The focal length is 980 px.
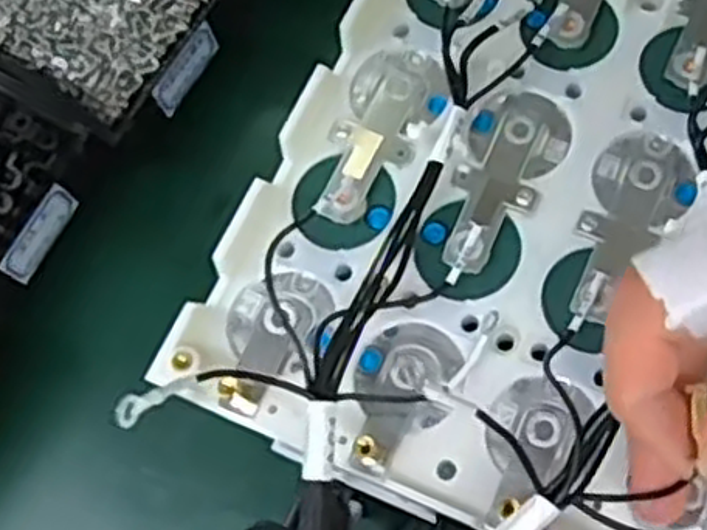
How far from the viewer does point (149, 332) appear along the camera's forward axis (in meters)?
0.477

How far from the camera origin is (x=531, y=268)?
29.0 cm

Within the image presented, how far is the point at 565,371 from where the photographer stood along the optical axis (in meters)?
0.280

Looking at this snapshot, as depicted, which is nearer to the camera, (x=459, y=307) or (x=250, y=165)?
(x=459, y=307)

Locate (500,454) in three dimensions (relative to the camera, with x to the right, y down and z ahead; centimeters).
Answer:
(4.2, 5.3, 27.5)

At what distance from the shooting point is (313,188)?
0.312 m

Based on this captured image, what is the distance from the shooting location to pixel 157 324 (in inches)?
18.76

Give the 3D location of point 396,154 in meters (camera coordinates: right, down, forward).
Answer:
(0.014, -0.035, 0.308)

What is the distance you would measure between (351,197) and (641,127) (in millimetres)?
94

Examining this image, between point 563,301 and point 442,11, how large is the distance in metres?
0.109

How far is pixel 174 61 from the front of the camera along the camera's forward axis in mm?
462

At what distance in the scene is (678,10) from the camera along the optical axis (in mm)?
308

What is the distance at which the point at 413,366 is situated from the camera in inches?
11.37

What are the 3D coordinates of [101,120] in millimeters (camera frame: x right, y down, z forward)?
(-111, -65, 454)

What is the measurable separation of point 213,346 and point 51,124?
20.0cm

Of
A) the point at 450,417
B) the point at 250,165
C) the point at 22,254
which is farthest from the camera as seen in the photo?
the point at 250,165

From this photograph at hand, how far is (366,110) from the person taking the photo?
0.316 metres

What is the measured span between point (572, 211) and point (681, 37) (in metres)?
0.071

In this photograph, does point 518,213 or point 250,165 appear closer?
point 518,213

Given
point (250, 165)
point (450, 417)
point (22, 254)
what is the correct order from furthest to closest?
point (250, 165)
point (22, 254)
point (450, 417)

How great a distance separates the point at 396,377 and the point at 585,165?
0.290ft

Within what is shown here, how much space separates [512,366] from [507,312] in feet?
0.055
